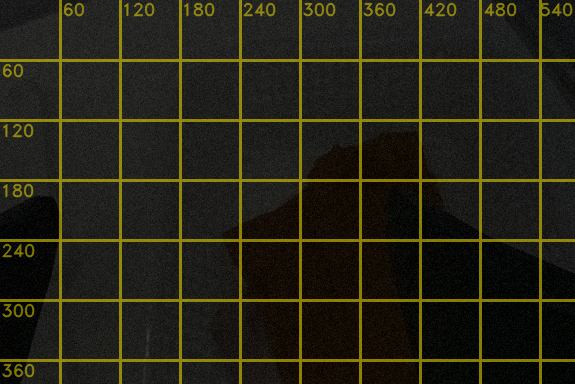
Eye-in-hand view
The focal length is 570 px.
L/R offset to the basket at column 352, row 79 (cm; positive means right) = 9.4
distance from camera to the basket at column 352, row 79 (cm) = 44.1
